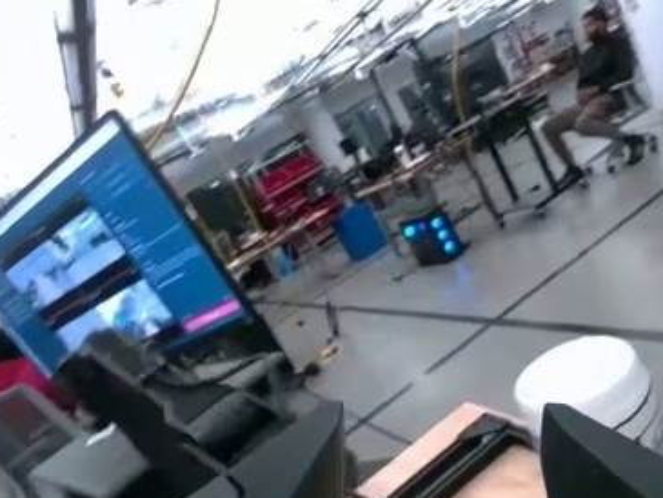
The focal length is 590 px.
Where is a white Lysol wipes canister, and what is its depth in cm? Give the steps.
Position in the image: (591, 375)
Opposite edges: (514, 387), (656, 397)
Span in pixels = √((656 − 514)² + (397 − 387)²) = 142 px
True span ≈ 11.1 cm
Distance = focal length × true span / span in pixels = 590 × 11.1 / 142 = 46.1 cm
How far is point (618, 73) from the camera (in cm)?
490.7
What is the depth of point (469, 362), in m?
3.30
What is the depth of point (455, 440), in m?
0.87
